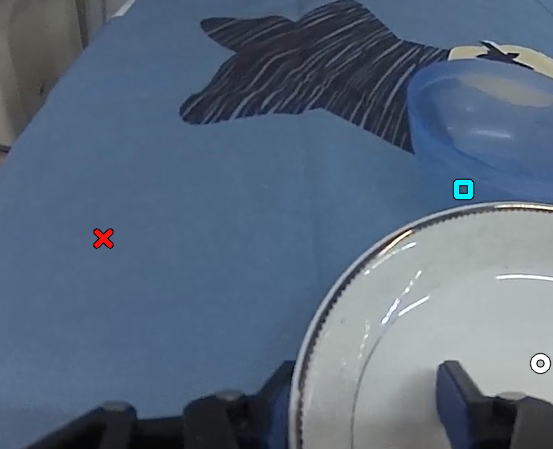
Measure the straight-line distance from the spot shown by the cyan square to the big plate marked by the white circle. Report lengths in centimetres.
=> 8 cm
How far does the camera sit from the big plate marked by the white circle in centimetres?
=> 16 cm
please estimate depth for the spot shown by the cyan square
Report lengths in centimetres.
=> 21 cm
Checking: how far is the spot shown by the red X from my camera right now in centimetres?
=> 22 cm
